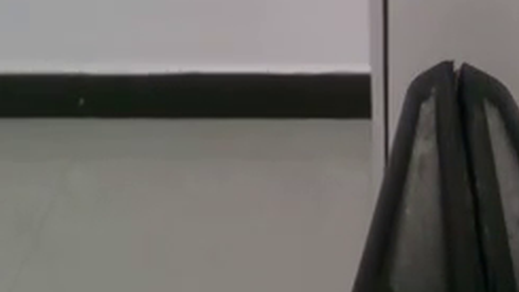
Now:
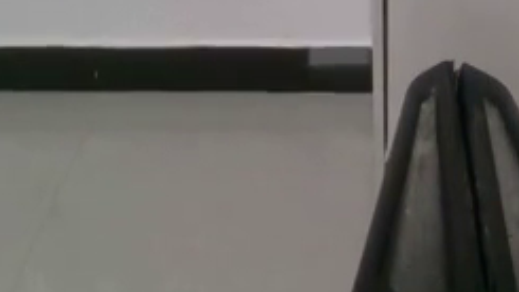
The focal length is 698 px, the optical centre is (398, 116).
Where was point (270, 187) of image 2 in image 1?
[264, 225]
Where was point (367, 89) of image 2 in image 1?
[368, 115]
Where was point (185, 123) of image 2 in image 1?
[175, 154]
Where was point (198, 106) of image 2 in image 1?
[188, 136]
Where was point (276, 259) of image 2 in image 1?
out of view
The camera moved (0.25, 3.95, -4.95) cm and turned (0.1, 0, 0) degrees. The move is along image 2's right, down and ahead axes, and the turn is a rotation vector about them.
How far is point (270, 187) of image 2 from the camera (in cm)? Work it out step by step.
Match in image 1: (264, 225)
Lens distortion: small
With the camera's turn undone = (264, 225) rotated by (-0.1, 0, 0) degrees = (264, 226)
Parallax in y = 226 - 187 = 39 px
Pixels from centre = 226 - 116 = 110 px
Depth = (focal length * move down - pixels from centre * move ahead) / parallax = (698 * 3.95 - 110 * (-4.95)) / 39 = (2757.1 - (-544.5)) / 39 = 3301.6 / 39 = 84.7 cm
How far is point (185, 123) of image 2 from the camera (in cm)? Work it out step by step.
Match in image 1: (175, 154)
Lens distortion: small
With the camera's turn undone = (175, 154) rotated by (-0.1, 0, 0) degrees = (175, 155)
Parallax in y = 155 - 123 = 32 px
Pixels from centre = 155 - 116 = 39 px
Depth = (focal length * move down - pixels from centre * move ahead) / parallax = (698 * 3.95 - 39 * (-4.95)) / 32 = (2757.1 - (-193.05)) / 32 = 2950.15 / 32 = 92.2 cm
